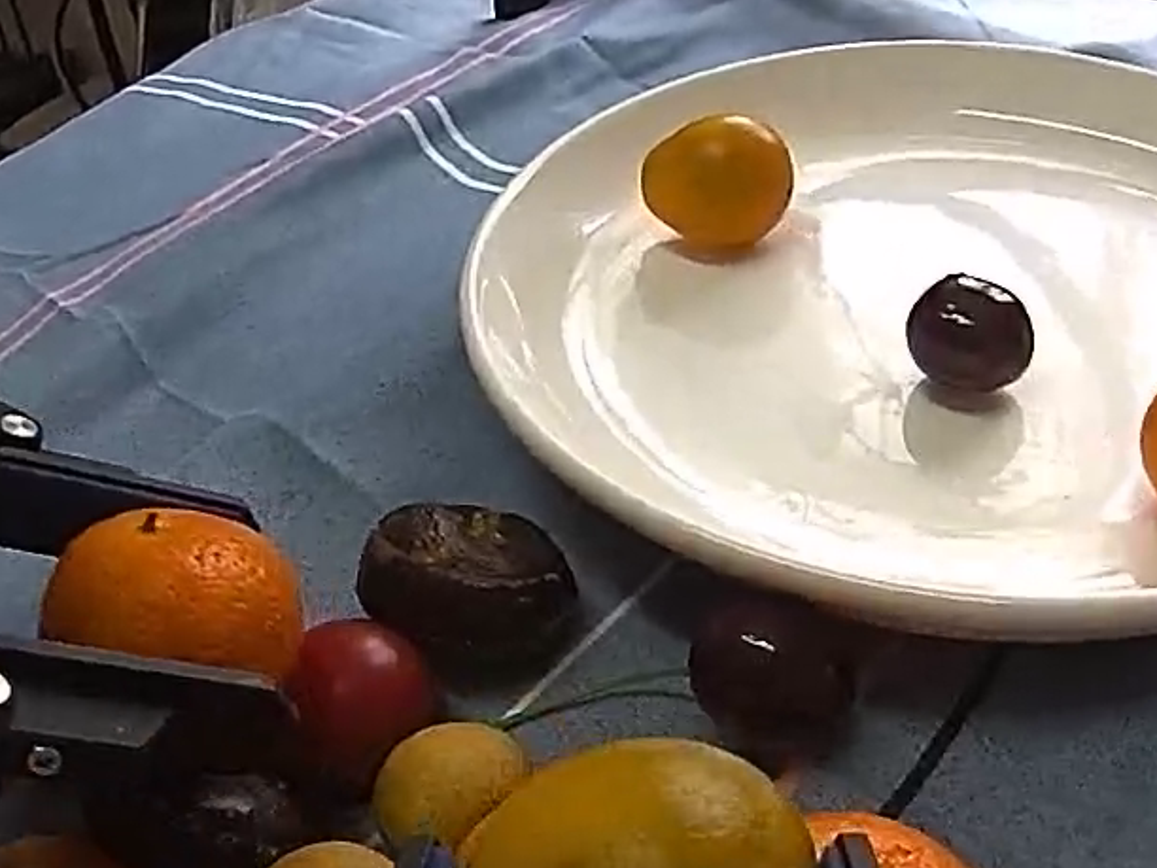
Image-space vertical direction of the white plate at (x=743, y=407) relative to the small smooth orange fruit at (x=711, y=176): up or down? down
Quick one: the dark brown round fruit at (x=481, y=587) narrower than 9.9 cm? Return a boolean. True
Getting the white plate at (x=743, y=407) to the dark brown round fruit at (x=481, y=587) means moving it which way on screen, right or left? left
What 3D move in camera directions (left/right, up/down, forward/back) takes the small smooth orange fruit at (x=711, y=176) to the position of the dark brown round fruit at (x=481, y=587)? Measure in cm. 4.8 left, 10.9 down and 8.6 back
